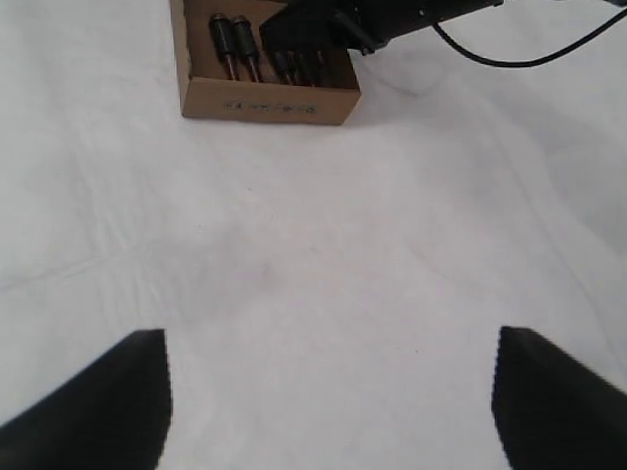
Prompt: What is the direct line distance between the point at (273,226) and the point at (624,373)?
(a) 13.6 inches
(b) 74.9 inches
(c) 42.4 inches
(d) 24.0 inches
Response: a

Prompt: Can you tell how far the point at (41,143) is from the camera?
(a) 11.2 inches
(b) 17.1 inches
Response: b

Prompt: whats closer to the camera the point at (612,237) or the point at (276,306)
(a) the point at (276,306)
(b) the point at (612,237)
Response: a

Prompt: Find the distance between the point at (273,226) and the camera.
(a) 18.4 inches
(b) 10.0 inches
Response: a

